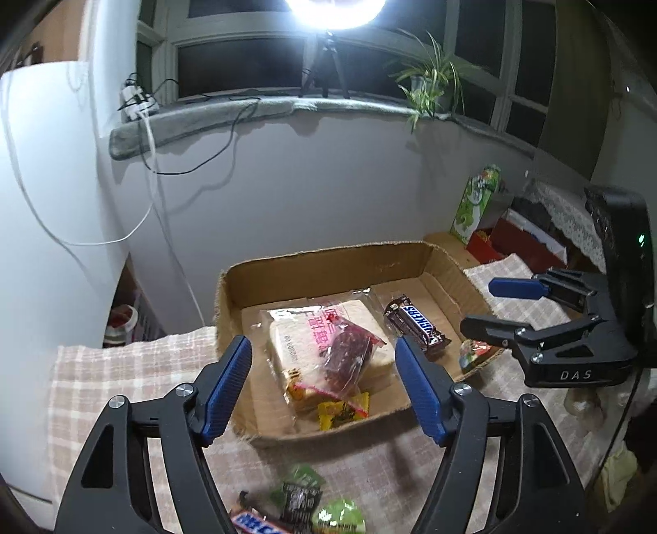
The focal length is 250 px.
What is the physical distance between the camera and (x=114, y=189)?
0.419 meters

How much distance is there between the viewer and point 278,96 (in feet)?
1.652

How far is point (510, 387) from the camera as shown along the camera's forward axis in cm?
21.9

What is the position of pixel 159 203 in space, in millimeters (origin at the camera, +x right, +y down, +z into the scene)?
(-396, -169, 499)

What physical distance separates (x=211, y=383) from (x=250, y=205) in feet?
1.887

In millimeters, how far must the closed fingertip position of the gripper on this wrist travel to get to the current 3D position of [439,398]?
73

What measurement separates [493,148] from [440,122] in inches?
12.55

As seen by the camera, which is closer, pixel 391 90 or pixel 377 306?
pixel 377 306

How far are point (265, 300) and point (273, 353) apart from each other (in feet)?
0.284

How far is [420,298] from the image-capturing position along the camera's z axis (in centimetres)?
30.9

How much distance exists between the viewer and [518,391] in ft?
0.701

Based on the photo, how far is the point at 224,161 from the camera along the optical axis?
19.72 inches

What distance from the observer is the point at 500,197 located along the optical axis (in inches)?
29.08

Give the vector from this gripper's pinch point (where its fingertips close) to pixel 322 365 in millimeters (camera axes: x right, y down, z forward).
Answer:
(-1, 39, 64)

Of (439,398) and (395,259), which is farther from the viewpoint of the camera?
(395,259)

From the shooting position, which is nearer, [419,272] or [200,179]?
[419,272]

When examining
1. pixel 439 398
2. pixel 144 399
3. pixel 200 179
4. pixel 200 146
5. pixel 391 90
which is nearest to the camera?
pixel 439 398

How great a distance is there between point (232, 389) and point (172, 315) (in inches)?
31.66

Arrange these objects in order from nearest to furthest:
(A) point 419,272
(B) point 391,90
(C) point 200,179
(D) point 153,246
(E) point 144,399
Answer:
(E) point 144,399 < (A) point 419,272 < (C) point 200,179 < (D) point 153,246 < (B) point 391,90

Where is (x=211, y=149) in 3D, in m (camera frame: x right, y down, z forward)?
(-0.248, -0.274, 0.471)

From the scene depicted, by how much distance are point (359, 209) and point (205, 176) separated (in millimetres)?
434

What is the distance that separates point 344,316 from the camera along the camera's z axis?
23.1cm

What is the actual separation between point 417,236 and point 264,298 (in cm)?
75.7

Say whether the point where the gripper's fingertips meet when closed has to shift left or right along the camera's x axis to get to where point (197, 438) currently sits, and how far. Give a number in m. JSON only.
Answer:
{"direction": "left", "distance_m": 0.037}

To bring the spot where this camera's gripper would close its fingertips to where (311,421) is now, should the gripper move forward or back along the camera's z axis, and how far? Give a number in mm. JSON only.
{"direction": "forward", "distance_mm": 62}

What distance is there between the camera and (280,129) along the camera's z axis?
495 millimetres

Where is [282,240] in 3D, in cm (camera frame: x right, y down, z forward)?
(-11.6, -9.3, 69.3)
